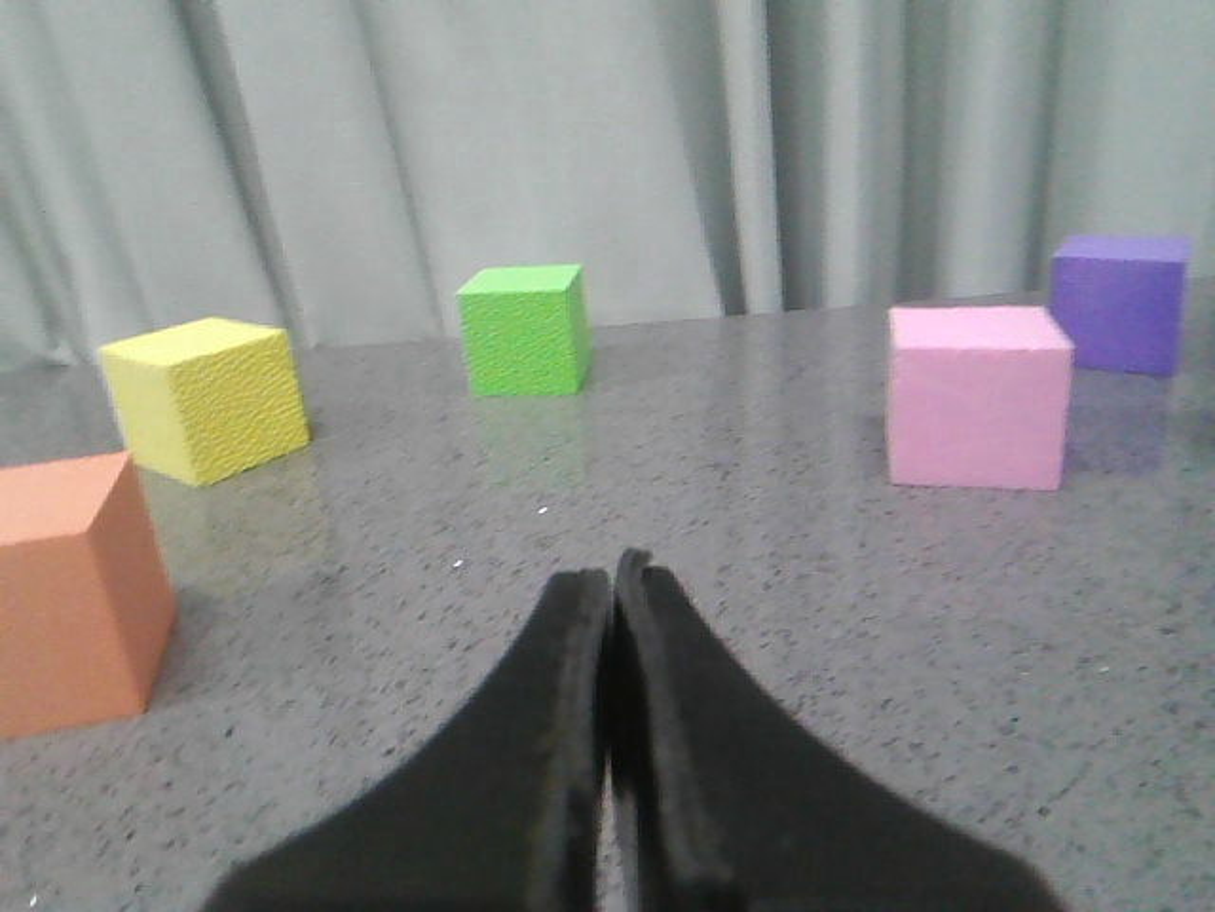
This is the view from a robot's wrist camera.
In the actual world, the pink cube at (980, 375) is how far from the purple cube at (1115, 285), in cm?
17.3 centimeters.
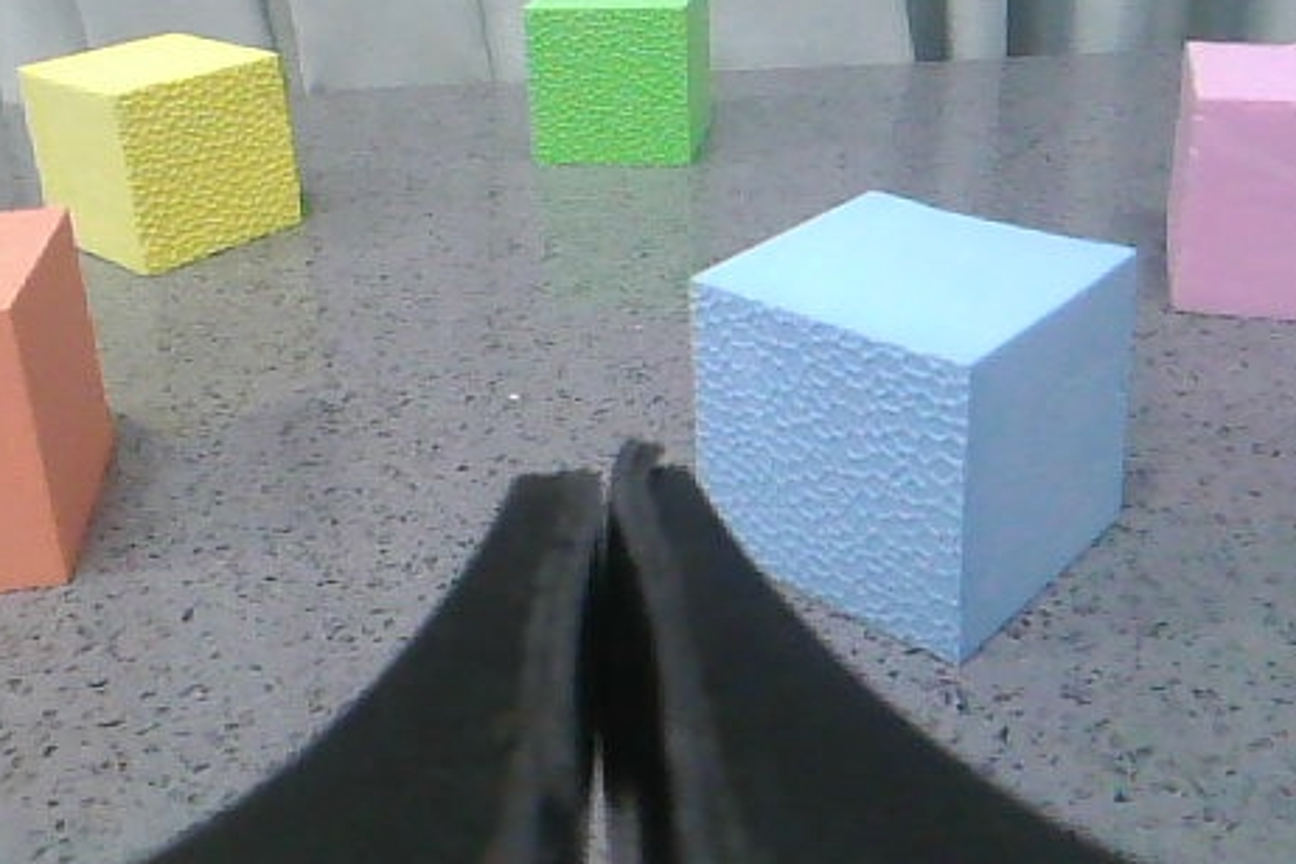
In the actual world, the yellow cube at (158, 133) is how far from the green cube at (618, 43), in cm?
16.4 centimeters.
